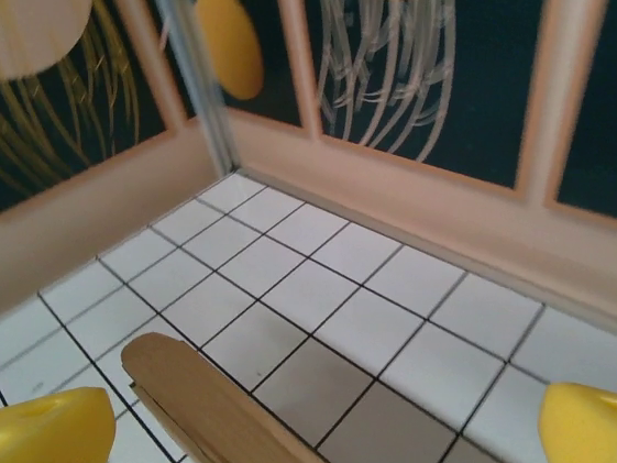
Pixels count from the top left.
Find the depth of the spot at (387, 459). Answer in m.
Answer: Its depth is about 0.398 m.
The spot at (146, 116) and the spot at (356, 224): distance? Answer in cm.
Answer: Roughly 42.3 cm in a straight line.
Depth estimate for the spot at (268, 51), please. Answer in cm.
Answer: Roughly 66.8 cm.
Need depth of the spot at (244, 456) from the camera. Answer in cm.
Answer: It's roughly 25.7 cm from the lens.
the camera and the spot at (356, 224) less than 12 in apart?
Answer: No
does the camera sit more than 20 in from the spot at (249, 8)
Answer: Yes
